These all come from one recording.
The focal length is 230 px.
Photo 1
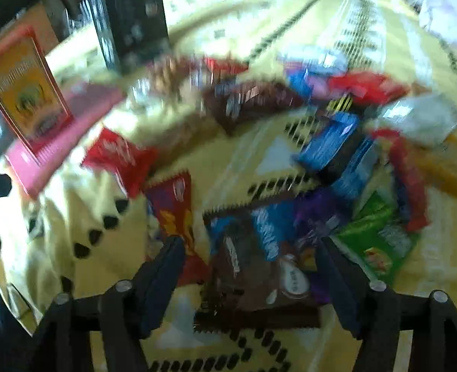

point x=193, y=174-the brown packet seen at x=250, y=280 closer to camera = The brown packet seen at x=250, y=280.
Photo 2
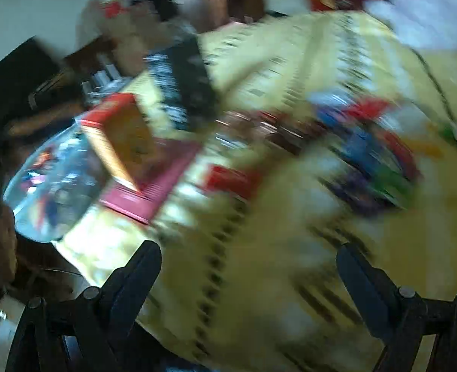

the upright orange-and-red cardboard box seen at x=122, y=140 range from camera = 30.2 cm.
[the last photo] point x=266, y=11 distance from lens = 161.1 cm.
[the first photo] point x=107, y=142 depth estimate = 19.2 cm.
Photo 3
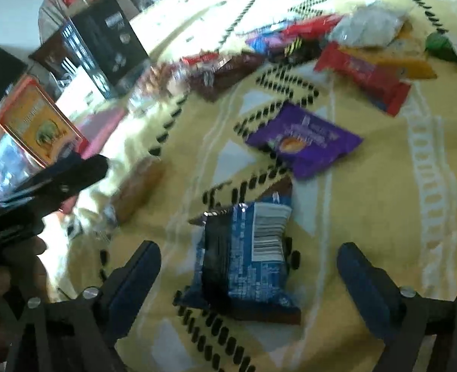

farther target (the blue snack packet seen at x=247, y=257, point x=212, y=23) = Point x=212, y=23.
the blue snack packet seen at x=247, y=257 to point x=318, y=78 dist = 17.0 cm.
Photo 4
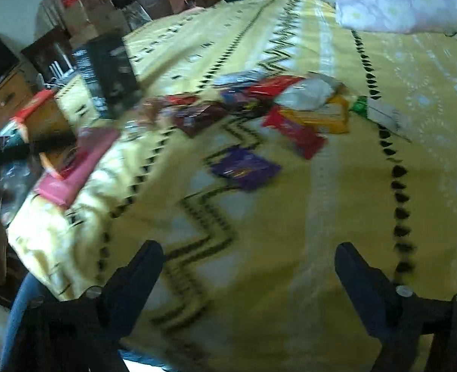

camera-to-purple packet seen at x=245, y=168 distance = 26.5 cm.
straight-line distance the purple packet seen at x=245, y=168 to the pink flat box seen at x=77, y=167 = 31.2 cm.
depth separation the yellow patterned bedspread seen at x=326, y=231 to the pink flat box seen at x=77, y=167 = 16.2 cm.
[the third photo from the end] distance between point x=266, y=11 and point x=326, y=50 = 153.3 cm.
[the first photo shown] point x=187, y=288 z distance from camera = 13.2 cm.
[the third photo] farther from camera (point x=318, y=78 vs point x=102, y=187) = Point x=102, y=187.
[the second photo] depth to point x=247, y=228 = 27.1 cm.
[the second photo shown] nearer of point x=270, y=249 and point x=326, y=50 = Point x=270, y=249.
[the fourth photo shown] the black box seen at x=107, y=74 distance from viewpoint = 39.1 cm.
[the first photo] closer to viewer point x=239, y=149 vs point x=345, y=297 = Point x=345, y=297.
